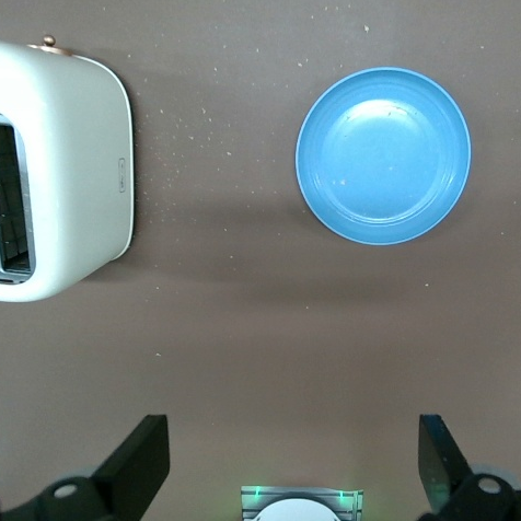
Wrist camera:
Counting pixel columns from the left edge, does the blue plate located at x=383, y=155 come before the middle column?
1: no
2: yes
1
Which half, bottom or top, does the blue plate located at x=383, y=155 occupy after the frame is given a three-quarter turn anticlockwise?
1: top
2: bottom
2
